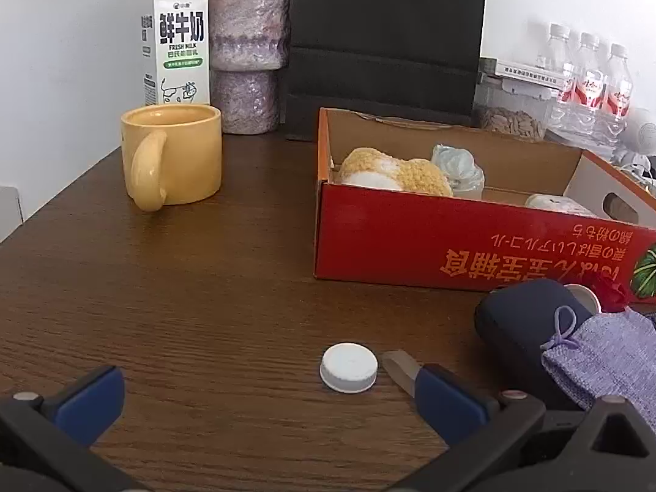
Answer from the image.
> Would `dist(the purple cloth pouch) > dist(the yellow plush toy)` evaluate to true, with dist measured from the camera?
no
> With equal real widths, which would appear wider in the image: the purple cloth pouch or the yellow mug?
the purple cloth pouch
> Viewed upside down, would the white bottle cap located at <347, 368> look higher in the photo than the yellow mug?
yes
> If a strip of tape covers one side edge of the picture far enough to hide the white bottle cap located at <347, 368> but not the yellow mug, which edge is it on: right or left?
right
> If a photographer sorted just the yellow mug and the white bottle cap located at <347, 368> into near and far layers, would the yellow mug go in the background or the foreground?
the background
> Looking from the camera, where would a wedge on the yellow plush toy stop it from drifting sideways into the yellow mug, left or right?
left
